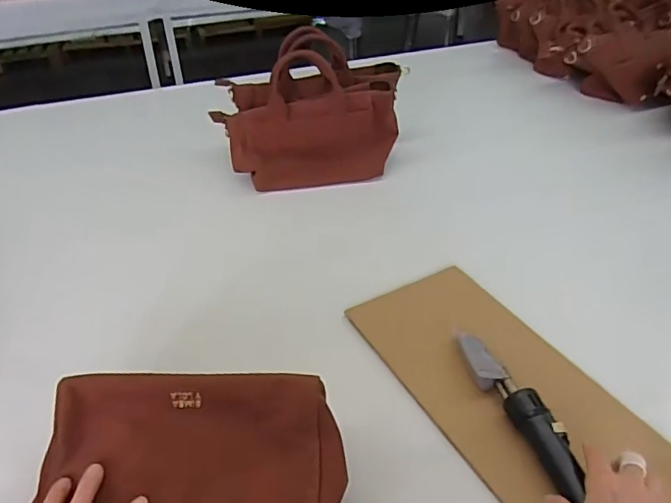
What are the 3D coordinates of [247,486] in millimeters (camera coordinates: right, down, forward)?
(-72, 192, 436)

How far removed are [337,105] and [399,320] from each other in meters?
0.468

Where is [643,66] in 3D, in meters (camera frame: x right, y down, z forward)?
(0.668, -0.402, 1.200)

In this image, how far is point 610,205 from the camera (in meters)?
0.894

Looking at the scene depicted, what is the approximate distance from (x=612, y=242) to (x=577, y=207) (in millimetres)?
94

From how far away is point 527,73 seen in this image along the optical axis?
1441mm

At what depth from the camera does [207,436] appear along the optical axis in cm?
46.0

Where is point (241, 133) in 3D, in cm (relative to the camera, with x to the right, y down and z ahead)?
(-17.3, -21.7, 97.8)

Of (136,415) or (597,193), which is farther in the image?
(597,193)

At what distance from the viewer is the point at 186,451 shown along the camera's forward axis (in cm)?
45.3

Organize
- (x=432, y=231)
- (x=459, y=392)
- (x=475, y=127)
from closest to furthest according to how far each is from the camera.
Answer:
(x=459, y=392) → (x=432, y=231) → (x=475, y=127)

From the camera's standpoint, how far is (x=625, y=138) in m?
1.120

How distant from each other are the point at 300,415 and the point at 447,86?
107.1 cm

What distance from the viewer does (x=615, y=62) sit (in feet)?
4.063

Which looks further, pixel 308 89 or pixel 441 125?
pixel 441 125

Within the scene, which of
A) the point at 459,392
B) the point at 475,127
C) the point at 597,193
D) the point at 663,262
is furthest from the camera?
the point at 475,127

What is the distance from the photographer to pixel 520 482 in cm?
52.4

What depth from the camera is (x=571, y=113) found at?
1229 mm

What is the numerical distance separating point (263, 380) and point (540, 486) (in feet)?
0.922

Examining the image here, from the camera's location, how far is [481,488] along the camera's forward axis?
518 mm

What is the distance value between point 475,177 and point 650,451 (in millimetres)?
636

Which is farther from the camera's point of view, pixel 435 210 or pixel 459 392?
pixel 435 210

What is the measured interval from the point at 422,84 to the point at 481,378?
0.937m
